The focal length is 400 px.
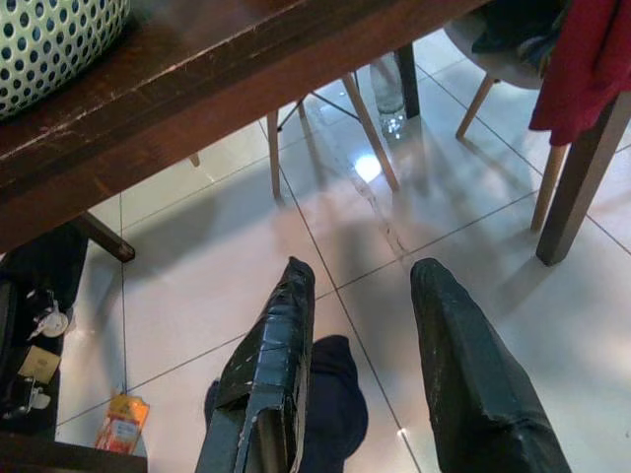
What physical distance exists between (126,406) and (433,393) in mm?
983

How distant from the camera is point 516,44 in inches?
24.62

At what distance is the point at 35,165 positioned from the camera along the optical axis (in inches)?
10.63

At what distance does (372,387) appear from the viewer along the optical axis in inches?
31.06

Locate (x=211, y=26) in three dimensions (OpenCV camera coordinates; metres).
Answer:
(-0.073, -0.146, 0.275)

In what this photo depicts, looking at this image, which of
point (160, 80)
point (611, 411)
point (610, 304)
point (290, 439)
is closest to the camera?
point (290, 439)

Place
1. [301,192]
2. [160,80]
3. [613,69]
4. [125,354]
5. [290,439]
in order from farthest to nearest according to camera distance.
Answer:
[301,192]
[125,354]
[613,69]
[160,80]
[290,439]

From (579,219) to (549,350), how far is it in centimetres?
24.7

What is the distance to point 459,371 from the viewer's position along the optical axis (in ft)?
0.225

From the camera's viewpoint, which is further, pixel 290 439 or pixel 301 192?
pixel 301 192

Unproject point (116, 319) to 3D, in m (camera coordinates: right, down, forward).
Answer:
(-0.525, 0.217, 1.047)

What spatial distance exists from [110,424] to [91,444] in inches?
2.37

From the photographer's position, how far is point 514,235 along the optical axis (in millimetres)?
876

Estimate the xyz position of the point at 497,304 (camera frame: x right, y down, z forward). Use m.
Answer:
(0.364, 0.138, 0.811)

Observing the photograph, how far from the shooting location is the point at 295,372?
68 mm

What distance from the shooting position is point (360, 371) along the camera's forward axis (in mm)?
812

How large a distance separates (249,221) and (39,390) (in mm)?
641

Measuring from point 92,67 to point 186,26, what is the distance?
0.077 m

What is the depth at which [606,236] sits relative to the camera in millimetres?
822

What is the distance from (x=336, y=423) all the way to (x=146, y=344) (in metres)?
0.524

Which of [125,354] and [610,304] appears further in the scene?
[125,354]

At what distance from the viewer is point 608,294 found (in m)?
0.766

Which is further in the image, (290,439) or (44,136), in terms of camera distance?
(44,136)
